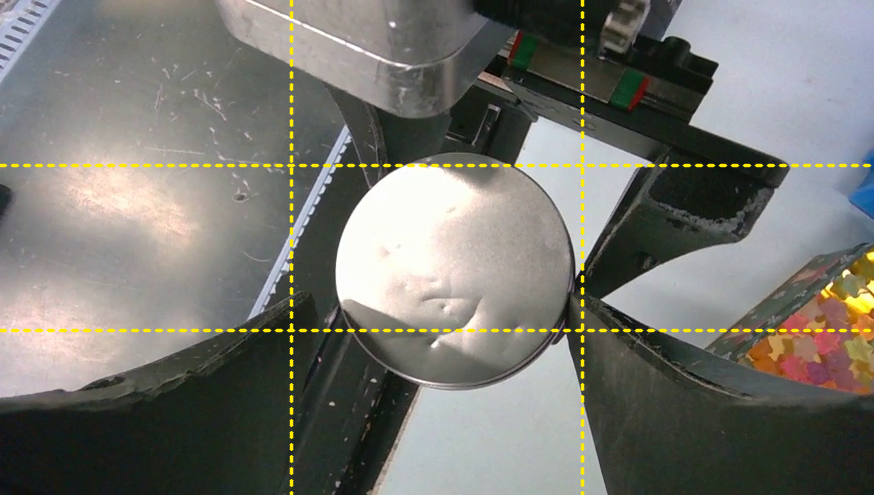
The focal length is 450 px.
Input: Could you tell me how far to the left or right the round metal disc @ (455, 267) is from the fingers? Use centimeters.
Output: right by 0.6
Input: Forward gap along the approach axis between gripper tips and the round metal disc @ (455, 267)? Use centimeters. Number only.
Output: 0.9
